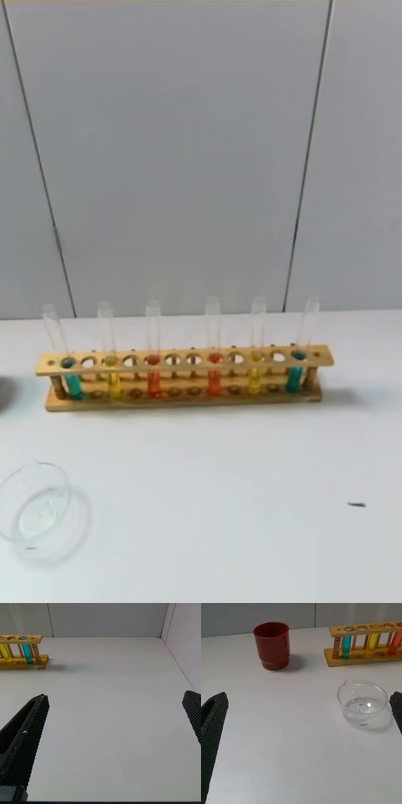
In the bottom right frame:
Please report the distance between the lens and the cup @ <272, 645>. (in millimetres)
462 mm.
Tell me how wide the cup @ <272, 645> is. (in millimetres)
74 mm.
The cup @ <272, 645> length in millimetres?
116 mm.
